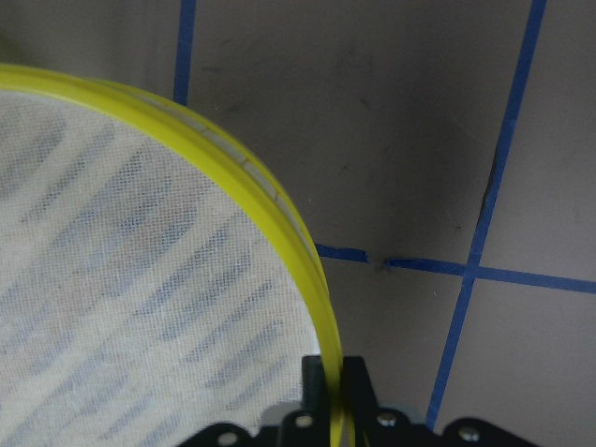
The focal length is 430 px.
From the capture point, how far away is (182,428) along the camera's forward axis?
184 mm

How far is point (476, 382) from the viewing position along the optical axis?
36.8 cm

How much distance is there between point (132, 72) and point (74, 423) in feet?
0.728

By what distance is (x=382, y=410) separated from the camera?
0.380 ft

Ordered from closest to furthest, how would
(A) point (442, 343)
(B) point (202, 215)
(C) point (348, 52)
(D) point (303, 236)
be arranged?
(D) point (303, 236)
(B) point (202, 215)
(C) point (348, 52)
(A) point (442, 343)

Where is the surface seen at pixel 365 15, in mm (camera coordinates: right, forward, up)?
(45, 291, 141)

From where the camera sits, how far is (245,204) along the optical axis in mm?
126

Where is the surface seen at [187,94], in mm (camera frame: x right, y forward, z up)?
(-77, 303, 91)

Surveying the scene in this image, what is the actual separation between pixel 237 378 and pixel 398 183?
0.199 m

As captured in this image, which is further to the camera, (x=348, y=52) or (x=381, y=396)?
(x=381, y=396)

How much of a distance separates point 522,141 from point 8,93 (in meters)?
0.312

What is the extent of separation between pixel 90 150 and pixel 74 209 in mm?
24

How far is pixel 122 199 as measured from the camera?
0.162 meters

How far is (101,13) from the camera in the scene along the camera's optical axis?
289mm

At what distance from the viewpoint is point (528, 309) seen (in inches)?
13.79

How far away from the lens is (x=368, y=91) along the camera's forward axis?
0.304 m

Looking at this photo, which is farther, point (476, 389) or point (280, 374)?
point (476, 389)

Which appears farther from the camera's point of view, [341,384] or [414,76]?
[414,76]

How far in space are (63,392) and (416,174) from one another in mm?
255

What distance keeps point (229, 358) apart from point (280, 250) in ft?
0.226

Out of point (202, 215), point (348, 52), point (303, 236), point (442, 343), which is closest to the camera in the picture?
point (303, 236)

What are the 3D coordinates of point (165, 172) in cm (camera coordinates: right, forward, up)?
(-4.8, 15.8, 1.8)

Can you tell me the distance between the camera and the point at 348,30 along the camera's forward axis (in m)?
0.294
